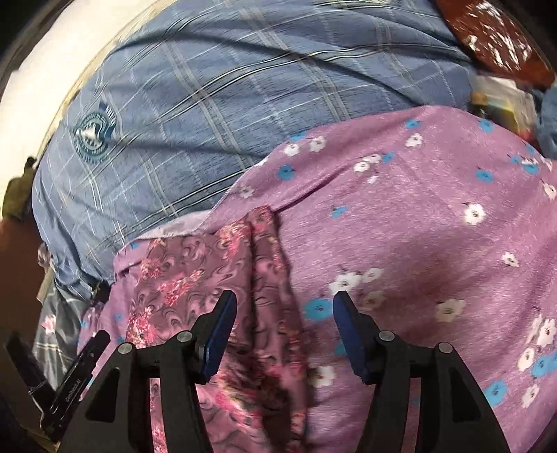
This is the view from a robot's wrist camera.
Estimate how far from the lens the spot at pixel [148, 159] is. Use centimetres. 28.8cm
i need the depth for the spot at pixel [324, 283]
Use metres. 0.177m
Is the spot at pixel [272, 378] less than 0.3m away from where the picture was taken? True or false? True
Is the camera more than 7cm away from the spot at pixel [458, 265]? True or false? True
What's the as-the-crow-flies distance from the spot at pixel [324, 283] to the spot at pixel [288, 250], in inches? 2.4in
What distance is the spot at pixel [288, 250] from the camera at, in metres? 0.224m
